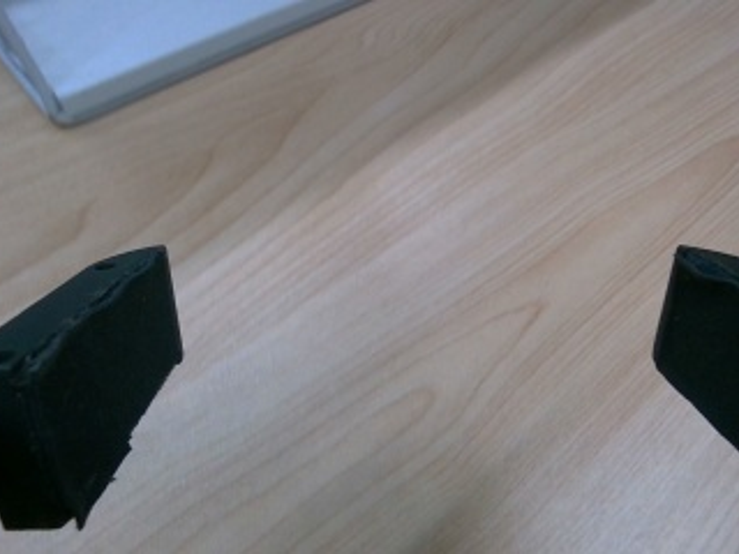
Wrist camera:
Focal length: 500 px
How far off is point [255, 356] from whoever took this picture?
15.4 cm
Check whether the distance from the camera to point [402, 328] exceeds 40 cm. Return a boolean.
false
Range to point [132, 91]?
21.3 cm
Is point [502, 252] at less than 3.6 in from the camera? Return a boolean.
false
